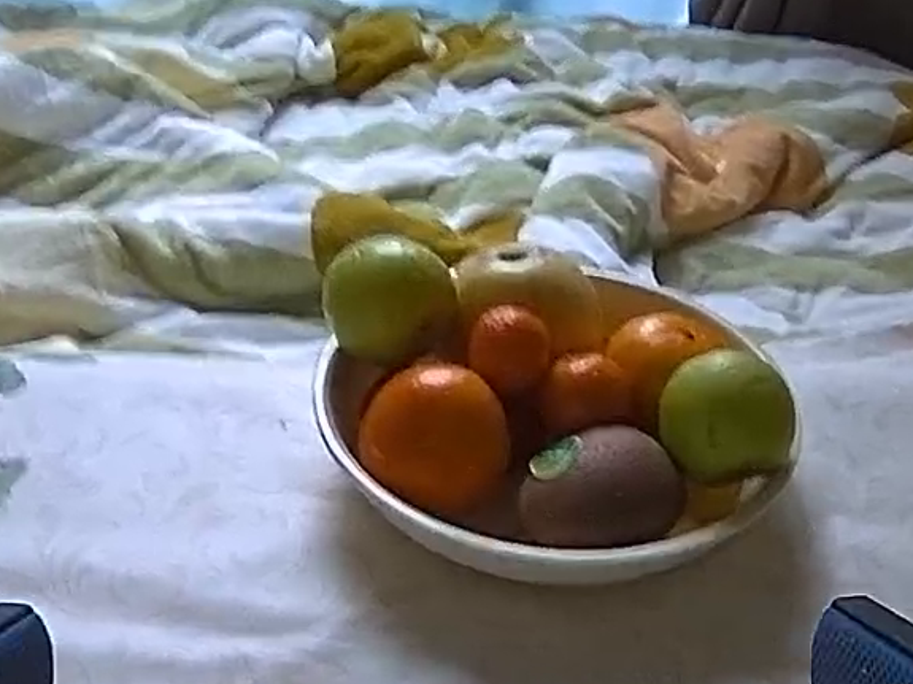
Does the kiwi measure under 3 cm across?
No

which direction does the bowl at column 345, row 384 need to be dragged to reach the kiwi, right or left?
right

